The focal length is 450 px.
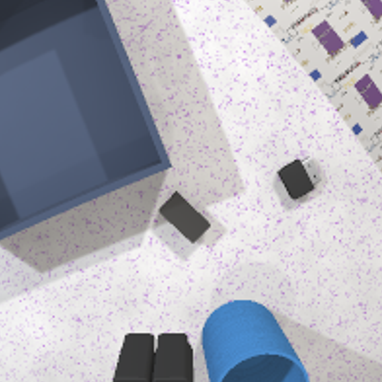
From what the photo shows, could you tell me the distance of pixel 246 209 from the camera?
0.414m

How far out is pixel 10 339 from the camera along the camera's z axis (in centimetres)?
41.5

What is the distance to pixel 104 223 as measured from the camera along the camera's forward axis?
40.7 cm

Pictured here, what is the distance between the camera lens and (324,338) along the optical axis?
438 millimetres

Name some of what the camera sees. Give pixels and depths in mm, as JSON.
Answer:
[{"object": "mug", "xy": [258, 378], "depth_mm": 405}, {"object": "block", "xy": [184, 217], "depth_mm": 394}, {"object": "plug", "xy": [299, 178], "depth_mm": 402}, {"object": "bin", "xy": [26, 104], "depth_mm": 385}]
